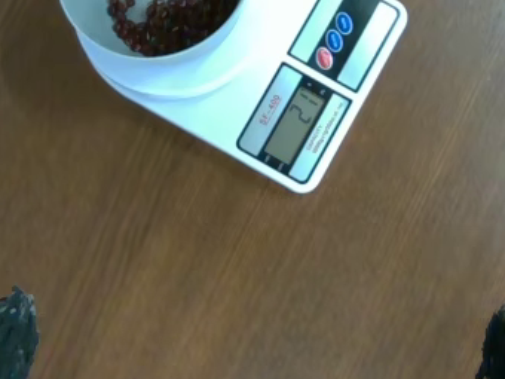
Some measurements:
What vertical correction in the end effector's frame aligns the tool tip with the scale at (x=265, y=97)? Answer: 0.037 meters down
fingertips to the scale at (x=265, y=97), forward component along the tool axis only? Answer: 0.247 meters
